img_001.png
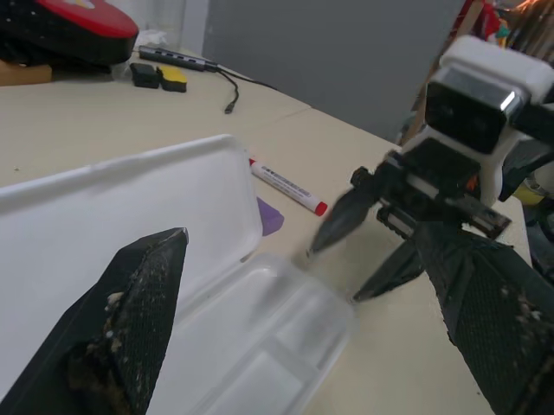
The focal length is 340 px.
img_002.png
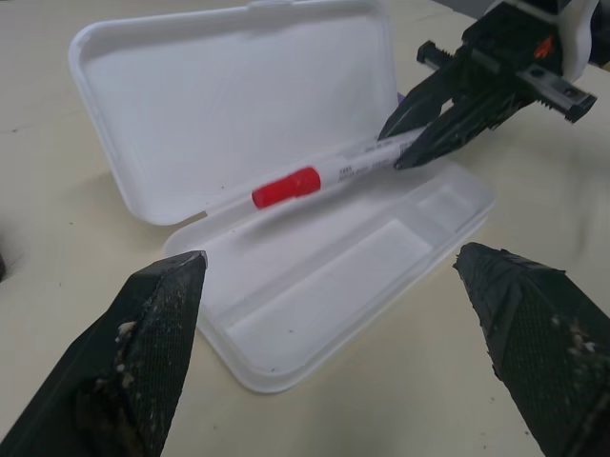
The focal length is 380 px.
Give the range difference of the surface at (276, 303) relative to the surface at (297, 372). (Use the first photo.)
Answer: Approx. 3.7 centimeters.
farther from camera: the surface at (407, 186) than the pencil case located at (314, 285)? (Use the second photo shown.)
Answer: Yes.
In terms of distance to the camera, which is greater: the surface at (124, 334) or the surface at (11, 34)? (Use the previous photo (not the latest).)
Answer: The surface at (11, 34).
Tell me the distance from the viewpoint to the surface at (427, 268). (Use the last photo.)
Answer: Approx. 20.7 centimeters.
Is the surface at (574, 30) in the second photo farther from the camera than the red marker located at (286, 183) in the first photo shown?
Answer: No.
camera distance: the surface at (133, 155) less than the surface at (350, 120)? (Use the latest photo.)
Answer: Yes.
